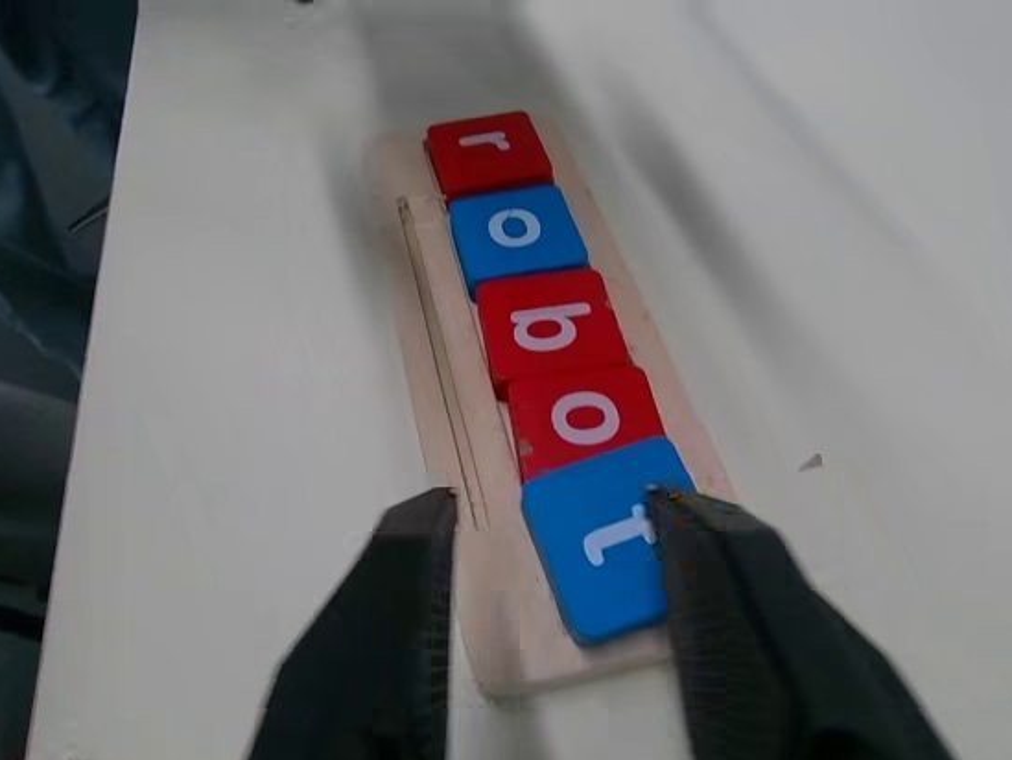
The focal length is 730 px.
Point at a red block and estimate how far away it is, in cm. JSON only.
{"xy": [550, 323], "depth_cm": 17.2}
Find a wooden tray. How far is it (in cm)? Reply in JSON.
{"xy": [520, 650], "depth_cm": 13.9}
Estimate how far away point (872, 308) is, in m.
0.186
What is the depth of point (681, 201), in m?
0.210
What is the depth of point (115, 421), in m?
0.174
